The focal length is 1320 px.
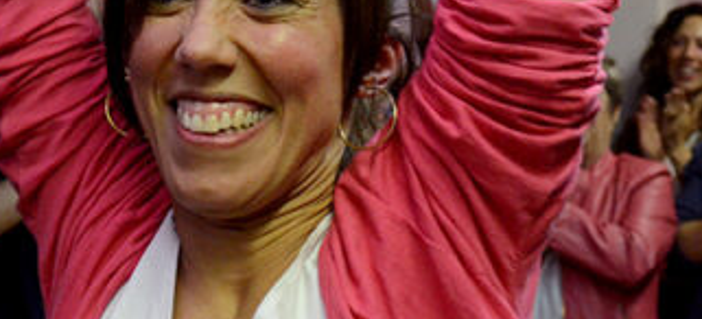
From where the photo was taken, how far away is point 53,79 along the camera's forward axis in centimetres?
107

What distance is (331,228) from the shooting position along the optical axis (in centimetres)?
99

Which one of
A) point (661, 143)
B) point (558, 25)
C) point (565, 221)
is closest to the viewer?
point (558, 25)

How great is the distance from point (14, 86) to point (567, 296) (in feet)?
7.25

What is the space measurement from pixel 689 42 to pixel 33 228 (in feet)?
10.2

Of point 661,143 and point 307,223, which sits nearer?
point 307,223

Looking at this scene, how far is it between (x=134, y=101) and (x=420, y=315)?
0.28 meters

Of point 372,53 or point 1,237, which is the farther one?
point 1,237

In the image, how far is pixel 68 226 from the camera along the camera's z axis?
3.54 ft

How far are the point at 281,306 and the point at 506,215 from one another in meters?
0.18

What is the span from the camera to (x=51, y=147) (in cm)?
108

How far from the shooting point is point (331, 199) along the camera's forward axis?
1.02m

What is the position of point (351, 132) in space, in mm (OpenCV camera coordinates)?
(0, -21, 1017)

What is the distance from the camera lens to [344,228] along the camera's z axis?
96 cm

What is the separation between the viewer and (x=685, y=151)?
378 cm

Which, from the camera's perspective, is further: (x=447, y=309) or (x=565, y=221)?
(x=565, y=221)

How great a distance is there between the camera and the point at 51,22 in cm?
106

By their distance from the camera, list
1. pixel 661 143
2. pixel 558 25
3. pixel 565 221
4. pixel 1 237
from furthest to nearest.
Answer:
pixel 661 143
pixel 565 221
pixel 1 237
pixel 558 25

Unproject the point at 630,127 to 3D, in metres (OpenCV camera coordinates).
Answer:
(0.91, -0.10, 4.21)

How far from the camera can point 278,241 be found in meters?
1.01

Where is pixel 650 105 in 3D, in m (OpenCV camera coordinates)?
(0.92, -0.16, 3.99)

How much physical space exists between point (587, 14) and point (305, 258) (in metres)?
0.28

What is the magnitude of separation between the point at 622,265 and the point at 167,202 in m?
2.10
